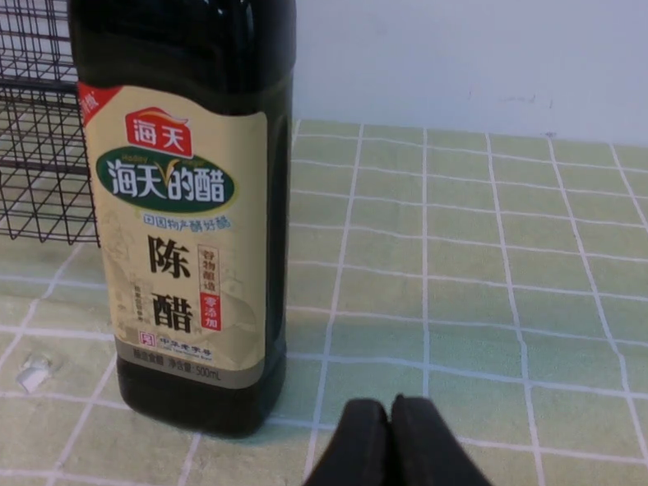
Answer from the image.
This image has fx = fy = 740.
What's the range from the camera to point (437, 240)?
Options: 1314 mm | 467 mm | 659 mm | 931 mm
467 mm
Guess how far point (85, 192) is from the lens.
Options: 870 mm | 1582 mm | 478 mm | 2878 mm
478 mm
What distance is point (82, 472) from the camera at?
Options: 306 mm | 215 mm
306 mm
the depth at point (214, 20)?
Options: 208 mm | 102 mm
208 mm
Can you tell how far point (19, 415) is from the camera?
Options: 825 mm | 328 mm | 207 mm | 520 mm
328 mm
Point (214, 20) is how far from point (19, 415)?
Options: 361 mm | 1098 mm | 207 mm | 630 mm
207 mm
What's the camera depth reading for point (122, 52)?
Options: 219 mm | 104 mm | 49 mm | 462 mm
219 mm
